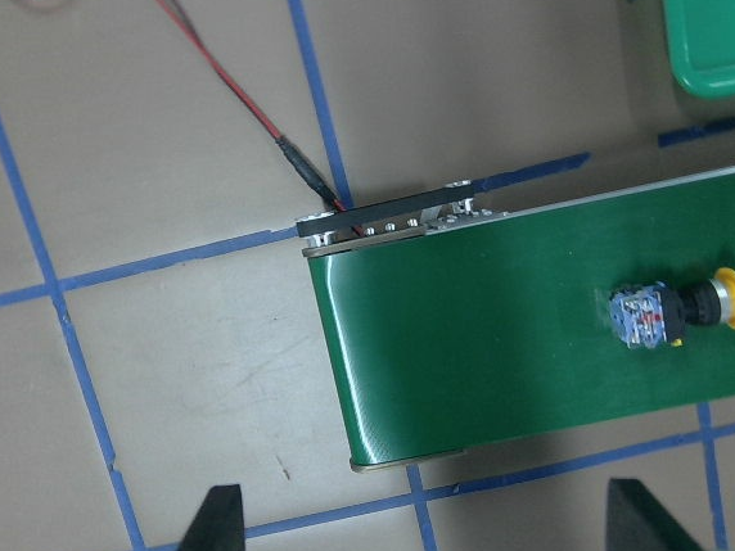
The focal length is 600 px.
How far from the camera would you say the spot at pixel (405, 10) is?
approximately 44.2cm
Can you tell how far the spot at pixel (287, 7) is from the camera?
approximately 44.4cm
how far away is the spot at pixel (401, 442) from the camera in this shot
approximately 41.0cm
